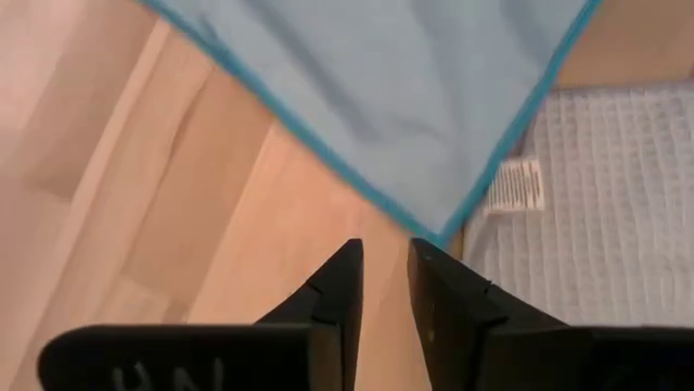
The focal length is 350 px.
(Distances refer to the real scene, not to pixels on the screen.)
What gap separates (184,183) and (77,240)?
0.07 meters

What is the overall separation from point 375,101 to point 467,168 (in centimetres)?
6.2

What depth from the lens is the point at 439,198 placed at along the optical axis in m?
0.18

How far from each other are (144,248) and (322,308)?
16.8 centimetres

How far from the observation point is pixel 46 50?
0.21m

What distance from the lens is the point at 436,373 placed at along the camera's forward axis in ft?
0.25

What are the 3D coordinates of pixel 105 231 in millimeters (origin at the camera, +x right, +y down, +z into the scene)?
(-137, 18, 195)

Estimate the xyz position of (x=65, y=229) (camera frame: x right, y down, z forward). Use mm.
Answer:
(-161, 17, 197)

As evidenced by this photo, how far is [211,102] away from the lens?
0.20 meters

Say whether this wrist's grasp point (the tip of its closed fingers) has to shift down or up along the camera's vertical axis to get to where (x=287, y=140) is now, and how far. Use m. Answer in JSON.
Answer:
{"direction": "up", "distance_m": 0.051}

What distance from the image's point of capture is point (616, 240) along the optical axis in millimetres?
175

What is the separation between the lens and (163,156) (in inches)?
7.79

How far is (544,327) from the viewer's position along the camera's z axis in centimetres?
5.7

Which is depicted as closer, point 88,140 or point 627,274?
point 627,274

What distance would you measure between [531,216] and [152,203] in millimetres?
204

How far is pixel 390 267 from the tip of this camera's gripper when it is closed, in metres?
0.08

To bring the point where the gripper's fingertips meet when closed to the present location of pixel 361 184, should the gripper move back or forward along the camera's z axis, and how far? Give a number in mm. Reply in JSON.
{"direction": "forward", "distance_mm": 80}

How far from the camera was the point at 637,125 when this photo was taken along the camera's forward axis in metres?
0.18

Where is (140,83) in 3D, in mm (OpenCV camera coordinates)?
(-123, -68, 204)

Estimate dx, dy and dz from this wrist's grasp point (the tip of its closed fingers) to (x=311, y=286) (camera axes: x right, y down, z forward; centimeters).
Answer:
(-1.8, -0.1, -3.5)

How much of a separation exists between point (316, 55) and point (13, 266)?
20.9 cm

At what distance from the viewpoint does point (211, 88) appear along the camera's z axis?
0.20 meters

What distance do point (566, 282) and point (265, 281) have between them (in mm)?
154
